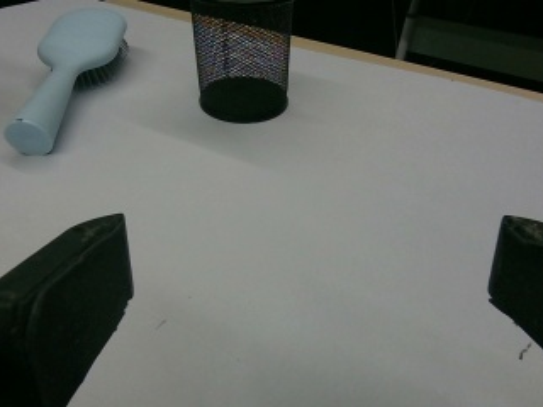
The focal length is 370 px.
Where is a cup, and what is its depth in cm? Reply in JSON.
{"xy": [243, 27], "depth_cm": 26.8}
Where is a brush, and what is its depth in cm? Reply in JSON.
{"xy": [82, 48], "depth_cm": 33.7}
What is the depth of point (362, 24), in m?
1.69
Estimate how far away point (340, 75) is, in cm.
40.3
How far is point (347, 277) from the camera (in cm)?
20.4
